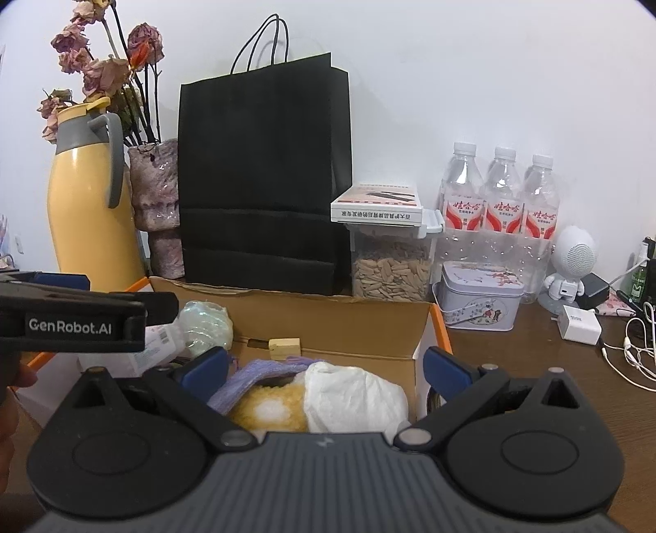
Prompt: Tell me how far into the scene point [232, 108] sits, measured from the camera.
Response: 35.8 cm

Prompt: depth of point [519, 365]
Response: 27.9 cm

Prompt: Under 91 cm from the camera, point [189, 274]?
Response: yes

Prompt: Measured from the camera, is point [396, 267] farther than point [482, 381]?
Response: yes

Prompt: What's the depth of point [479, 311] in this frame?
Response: 33.9 cm

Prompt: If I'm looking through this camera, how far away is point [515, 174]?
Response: 36.1 cm

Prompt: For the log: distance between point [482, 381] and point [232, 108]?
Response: 41.8 cm

